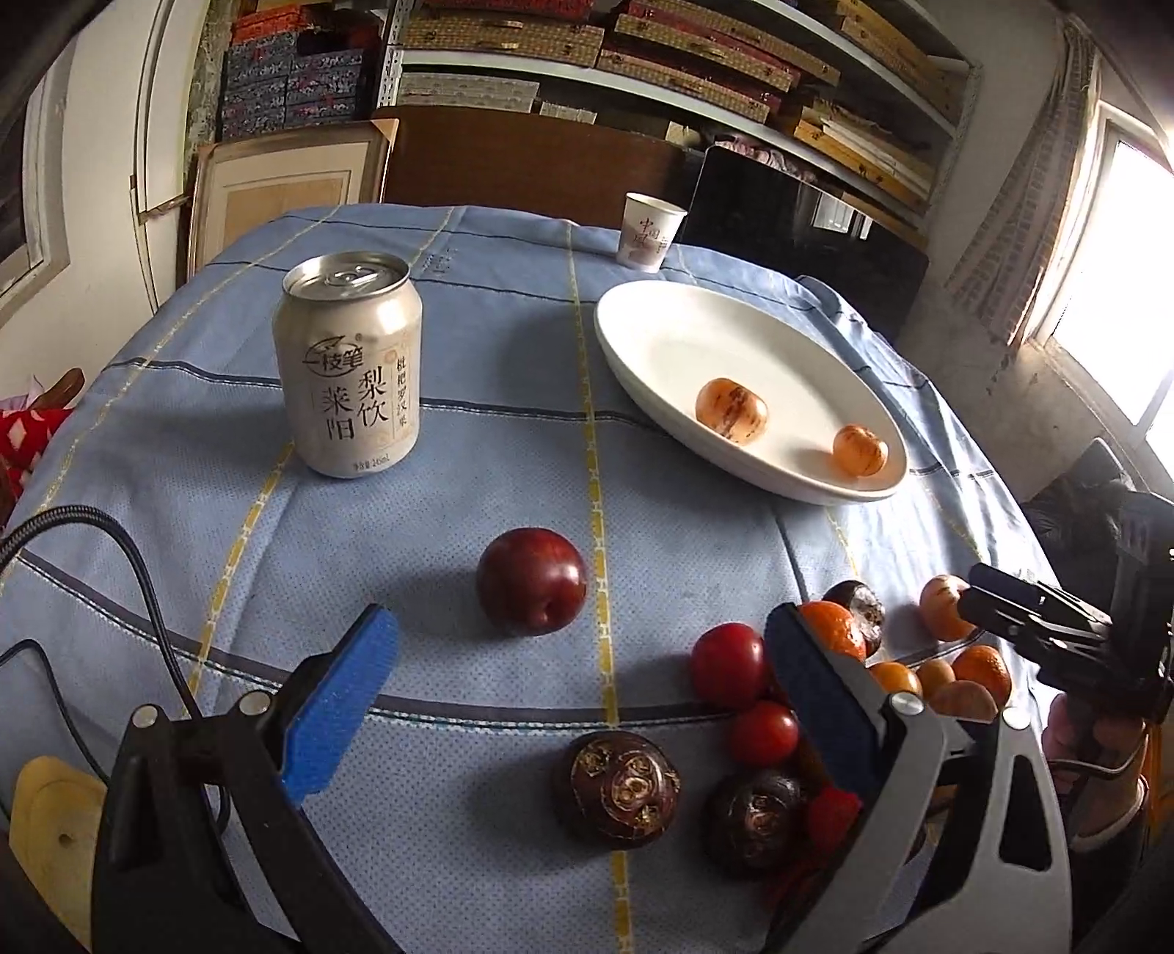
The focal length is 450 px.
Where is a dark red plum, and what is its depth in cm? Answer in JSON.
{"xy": [533, 580], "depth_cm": 14.5}
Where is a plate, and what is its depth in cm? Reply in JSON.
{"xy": [661, 309], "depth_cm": 35.9}
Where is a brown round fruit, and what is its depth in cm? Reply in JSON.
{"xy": [617, 789], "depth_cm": 11.0}
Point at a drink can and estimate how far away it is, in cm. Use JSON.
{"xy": [347, 368], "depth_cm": 14.7}
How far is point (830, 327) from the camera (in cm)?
51.8
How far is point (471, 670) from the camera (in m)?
0.15
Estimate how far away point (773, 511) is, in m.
0.24
